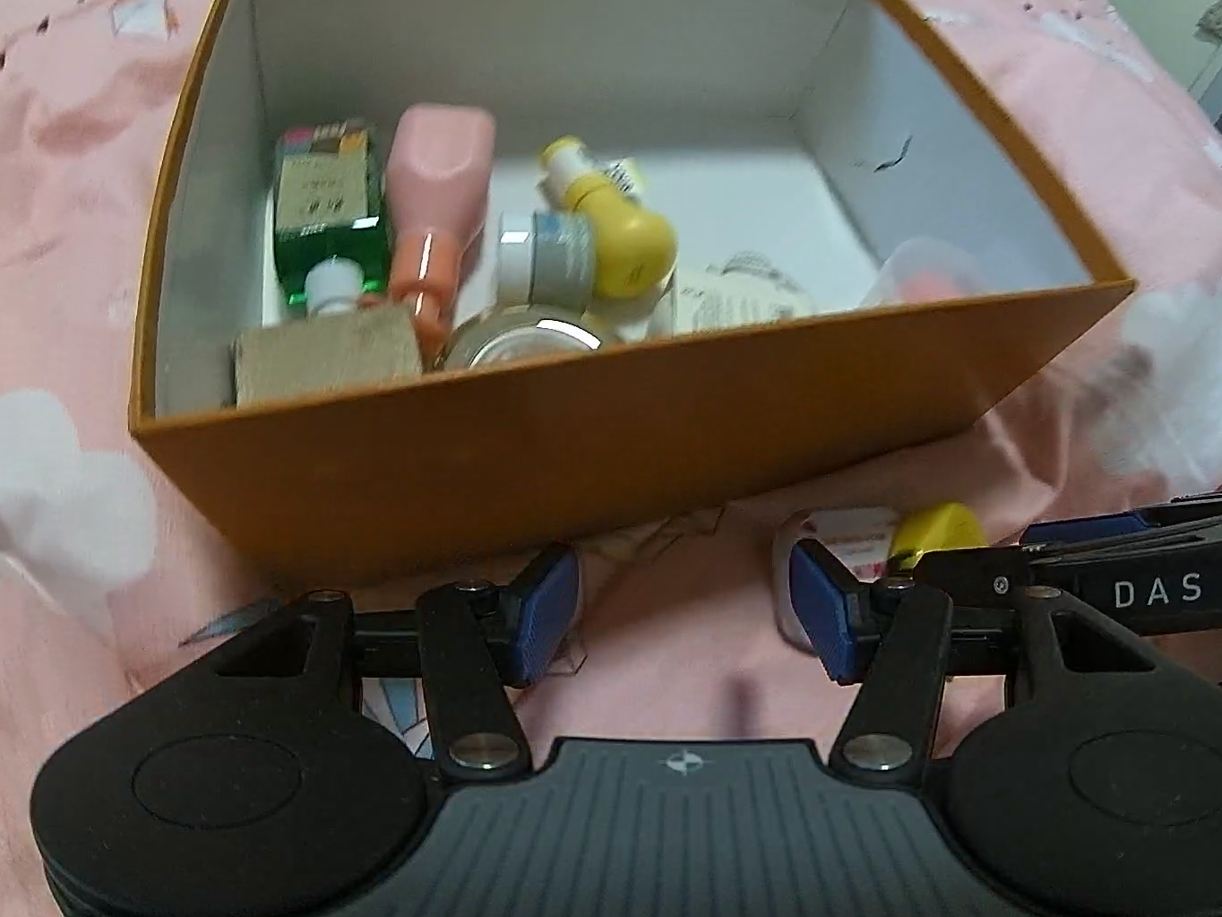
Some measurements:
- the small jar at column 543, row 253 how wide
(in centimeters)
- 3.5 cm
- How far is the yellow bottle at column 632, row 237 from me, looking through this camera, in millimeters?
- 249 mm
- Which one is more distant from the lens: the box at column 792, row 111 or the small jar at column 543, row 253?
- The box
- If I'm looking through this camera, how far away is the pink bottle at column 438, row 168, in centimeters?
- 22.9 cm
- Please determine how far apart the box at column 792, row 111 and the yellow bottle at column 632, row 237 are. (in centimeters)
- 18.3 cm
